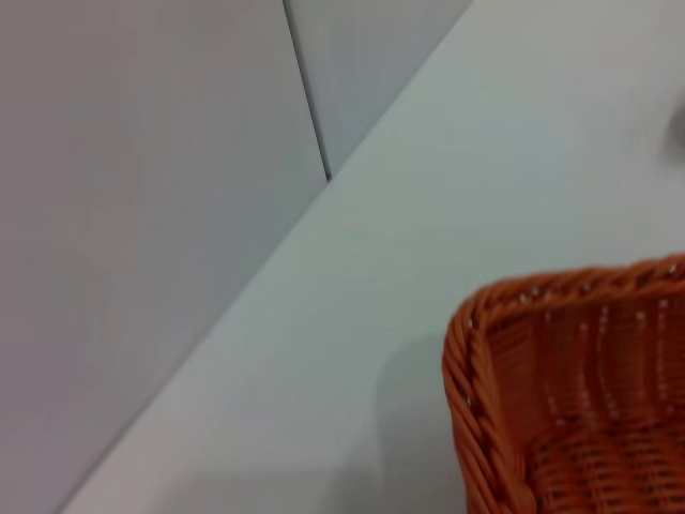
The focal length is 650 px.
The 3D distance between the orange basket at (558,397) and the surface at (118,227) comes to 211 mm.
The distance between the lens and the orange basket at (558,397) is 305 mm.
Straight-line distance, the surface at (567,34) to the surface at (110,287): 362 mm.
Seen from the camera, the surface at (66,199) lies at a depth of 243 mm.
For the surface at (501,26) versus the surface at (118,227), closer to the camera is the surface at (118,227).
In this photo, of the surface at (567,34) and the surface at (110,287), the more distant one is the surface at (567,34).
Along the camera's viewing axis, the surface at (385,169) is 426 mm out.
The depth of the surface at (116,444) is 341 mm.
